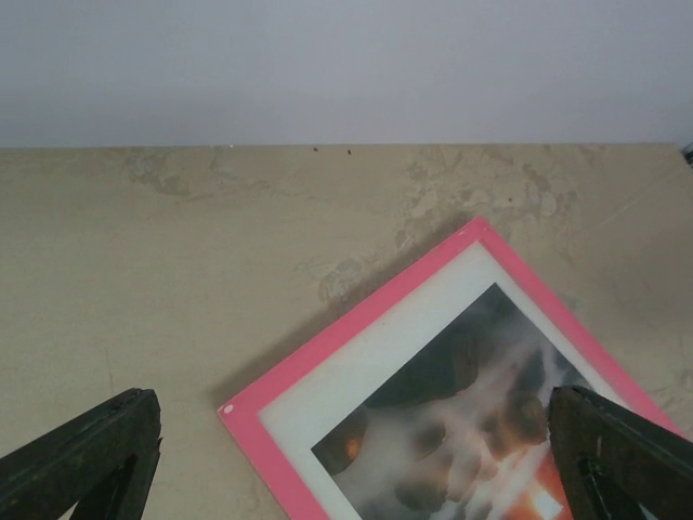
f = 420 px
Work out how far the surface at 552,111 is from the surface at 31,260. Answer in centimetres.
Approx. 57.7 centimetres.
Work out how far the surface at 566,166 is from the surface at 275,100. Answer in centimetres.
Approx. 41.7 centimetres.
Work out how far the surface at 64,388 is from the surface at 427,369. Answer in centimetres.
Approx. 28.8 centimetres.
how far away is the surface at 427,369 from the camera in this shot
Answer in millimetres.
Approx. 384 millimetres.
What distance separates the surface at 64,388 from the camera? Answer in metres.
Approx. 0.301 metres.
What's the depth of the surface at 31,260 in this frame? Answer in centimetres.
Approx. 33.3 centimetres.
